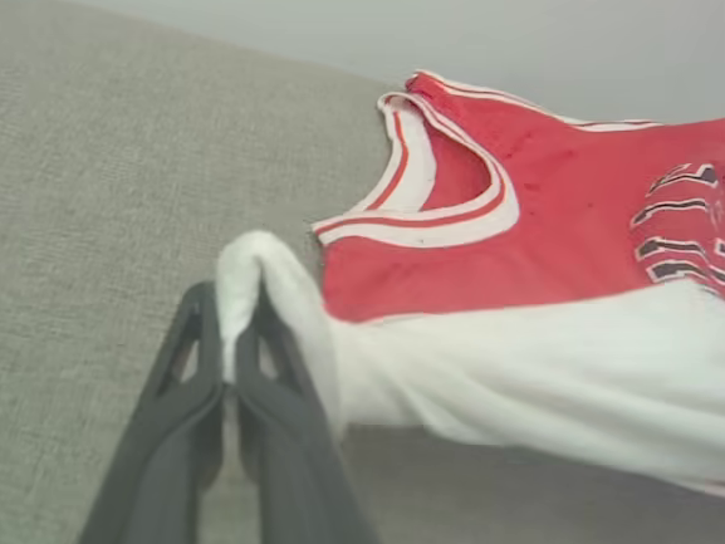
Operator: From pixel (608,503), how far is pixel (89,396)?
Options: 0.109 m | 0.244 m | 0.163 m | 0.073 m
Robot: 0.163 m
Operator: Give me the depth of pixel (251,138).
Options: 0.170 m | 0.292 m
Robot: 0.292 m
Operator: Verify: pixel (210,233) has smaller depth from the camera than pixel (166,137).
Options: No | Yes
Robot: Yes
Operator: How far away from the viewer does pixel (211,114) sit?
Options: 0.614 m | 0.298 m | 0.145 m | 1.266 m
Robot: 0.298 m
